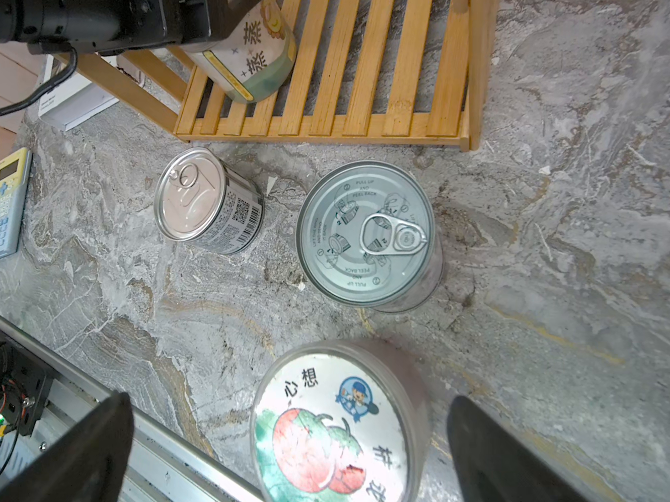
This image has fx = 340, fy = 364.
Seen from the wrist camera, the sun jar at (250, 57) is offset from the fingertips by 1.3 inches left.
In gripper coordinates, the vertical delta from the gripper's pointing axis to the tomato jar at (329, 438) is 2.7 inches down.
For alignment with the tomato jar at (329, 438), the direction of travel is right.
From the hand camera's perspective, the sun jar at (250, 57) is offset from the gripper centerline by 3.0 inches up.
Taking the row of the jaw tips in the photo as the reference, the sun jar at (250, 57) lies above it.
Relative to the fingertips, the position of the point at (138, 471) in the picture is lower.
